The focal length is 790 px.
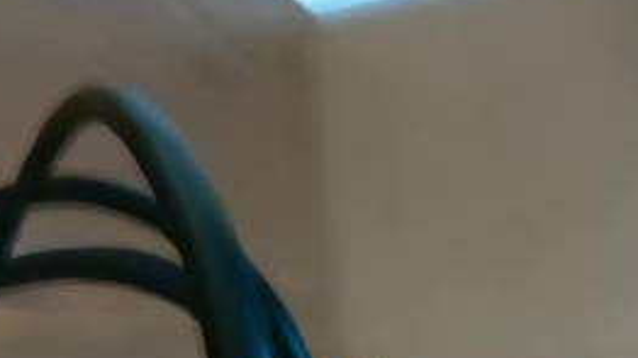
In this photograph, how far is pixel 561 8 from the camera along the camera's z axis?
2.855ft

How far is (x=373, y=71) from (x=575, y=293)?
0.334 meters

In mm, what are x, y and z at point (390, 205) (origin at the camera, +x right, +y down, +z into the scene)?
(82, 29, 908)

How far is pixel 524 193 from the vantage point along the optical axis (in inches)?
33.90

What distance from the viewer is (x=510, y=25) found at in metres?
0.886

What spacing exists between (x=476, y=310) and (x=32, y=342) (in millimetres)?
554

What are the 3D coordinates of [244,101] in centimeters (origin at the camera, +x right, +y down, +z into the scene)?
(-6.9, -7.3, 73.2)

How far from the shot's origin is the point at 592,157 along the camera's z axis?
843 mm

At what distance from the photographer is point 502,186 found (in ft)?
2.854

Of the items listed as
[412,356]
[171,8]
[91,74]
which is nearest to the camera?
[91,74]

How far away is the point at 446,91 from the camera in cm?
90.2

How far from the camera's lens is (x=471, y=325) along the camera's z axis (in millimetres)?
864

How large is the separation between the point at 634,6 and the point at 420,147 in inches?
10.94

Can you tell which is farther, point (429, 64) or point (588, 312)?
point (429, 64)

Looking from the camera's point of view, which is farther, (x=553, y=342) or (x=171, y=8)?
(x=553, y=342)

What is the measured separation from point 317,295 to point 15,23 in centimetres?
50.8

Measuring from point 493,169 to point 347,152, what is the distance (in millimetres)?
170

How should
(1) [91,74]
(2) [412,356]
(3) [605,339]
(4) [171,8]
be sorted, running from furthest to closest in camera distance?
(2) [412,356] → (3) [605,339] → (4) [171,8] → (1) [91,74]

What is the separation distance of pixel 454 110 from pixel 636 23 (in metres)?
0.216

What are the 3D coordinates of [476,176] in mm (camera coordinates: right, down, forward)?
(174, -4, 881)

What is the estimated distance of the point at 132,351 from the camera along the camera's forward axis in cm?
50.4

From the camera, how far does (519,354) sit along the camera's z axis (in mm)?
846
